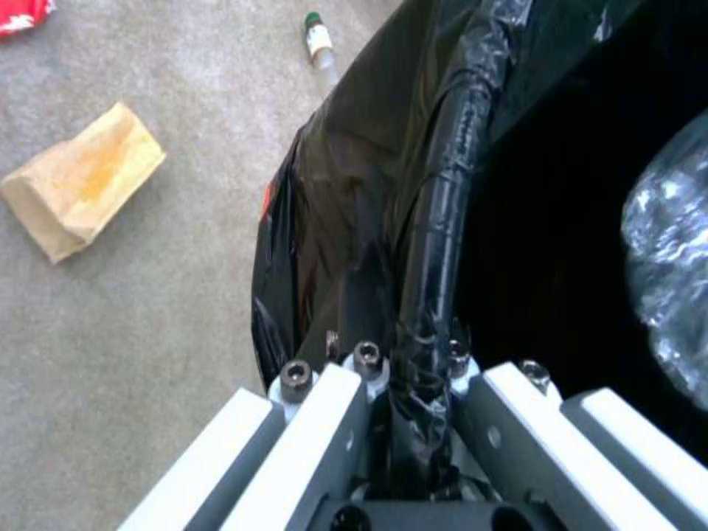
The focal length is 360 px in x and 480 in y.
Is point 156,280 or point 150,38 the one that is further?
point 150,38

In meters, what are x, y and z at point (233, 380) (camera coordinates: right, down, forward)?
(-0.173, 0.125, 0.518)

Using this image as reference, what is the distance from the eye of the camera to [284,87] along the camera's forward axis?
2.536 ft

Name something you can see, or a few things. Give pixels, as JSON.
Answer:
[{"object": "black liner", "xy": [442, 206]}]

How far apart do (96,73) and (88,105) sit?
0.049 meters

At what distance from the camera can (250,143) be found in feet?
2.203

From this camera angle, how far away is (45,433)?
1.249ft

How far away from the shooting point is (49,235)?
0.402 m

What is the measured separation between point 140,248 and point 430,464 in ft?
1.712

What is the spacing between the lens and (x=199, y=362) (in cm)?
49.8

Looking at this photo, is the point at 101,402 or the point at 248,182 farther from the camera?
the point at 248,182

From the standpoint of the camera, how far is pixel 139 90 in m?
0.565

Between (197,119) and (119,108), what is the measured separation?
16.9 centimetres

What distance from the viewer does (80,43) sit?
53.0 cm

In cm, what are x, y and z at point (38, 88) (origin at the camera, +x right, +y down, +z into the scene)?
(-42.1, -17.6, 47.7)

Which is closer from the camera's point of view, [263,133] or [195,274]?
[195,274]

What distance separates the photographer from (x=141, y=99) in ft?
1.847

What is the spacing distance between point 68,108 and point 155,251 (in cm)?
18.7
